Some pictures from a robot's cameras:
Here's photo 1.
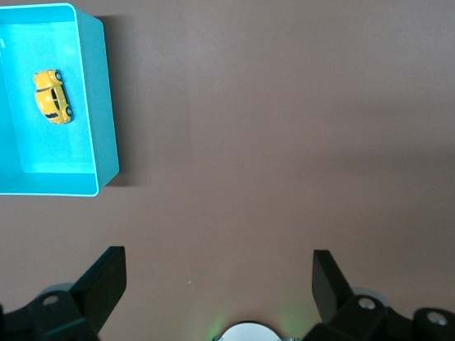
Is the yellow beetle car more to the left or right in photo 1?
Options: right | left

left

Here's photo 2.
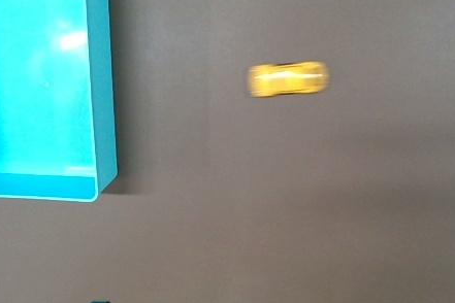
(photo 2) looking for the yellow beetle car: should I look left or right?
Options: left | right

right

